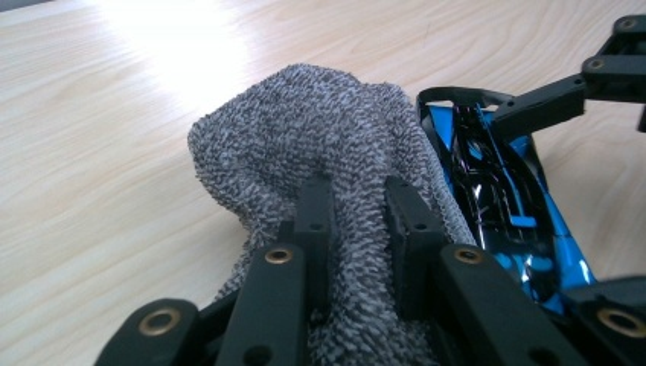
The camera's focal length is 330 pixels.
What's the z-distance of the grey towel at (313, 130) from the camera?
3.5 inches
What depth would a depth sensor at the camera report for point (122, 182)?
6.7 inches
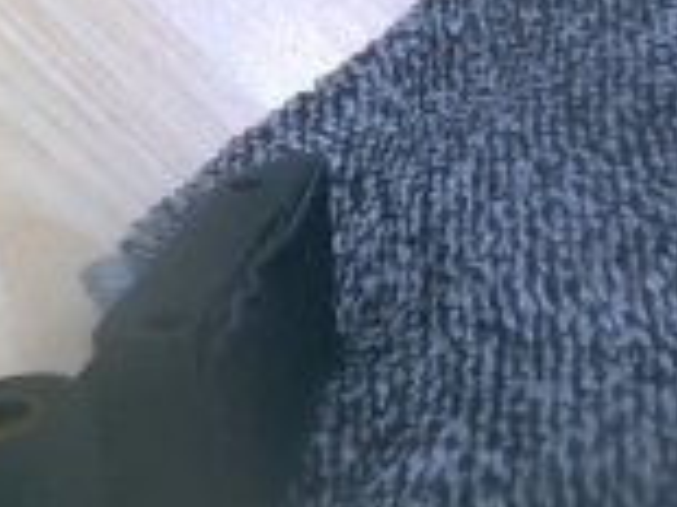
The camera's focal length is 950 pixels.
What's the z-distance of point (491, 238) from the camera?
4.1 inches
What depth would a depth sensor at the camera report for point (28, 54)?
6.3 inches
